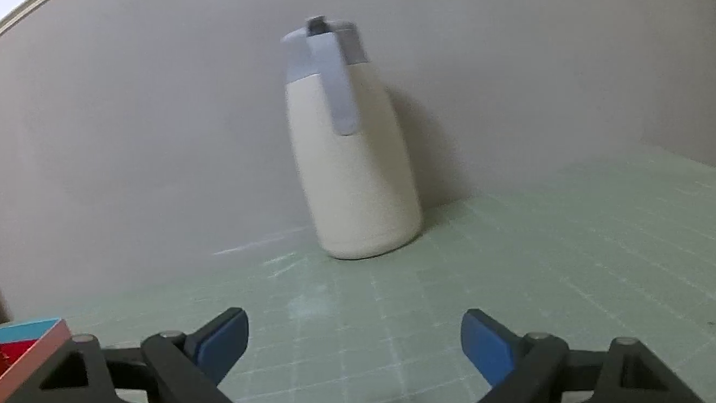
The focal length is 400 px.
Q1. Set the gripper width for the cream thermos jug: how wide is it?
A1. around 4.7 in

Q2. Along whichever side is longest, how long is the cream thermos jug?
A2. around 10.2 in

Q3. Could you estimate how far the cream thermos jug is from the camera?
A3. around 16.4 in

